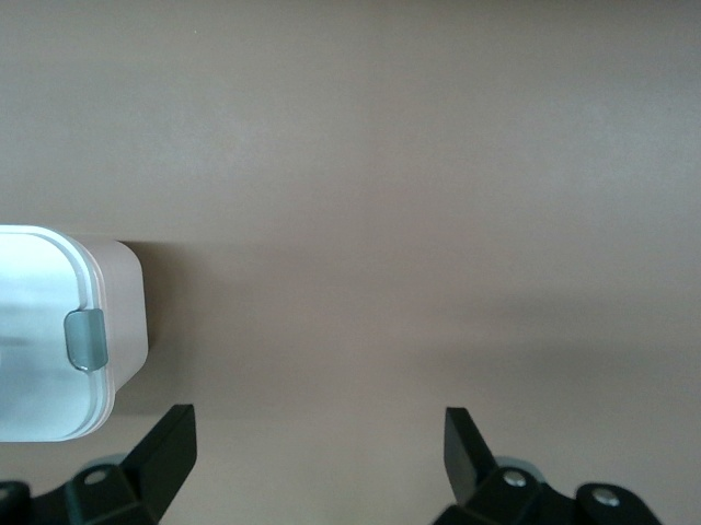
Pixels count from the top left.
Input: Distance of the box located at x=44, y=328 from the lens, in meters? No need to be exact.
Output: 0.43
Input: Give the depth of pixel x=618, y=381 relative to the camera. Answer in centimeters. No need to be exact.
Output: 59
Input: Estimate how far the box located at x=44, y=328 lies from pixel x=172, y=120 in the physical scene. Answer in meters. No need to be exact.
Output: 0.30
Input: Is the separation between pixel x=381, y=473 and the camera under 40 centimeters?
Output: no
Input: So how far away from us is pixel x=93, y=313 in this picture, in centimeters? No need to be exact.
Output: 43
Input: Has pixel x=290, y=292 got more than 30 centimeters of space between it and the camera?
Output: yes
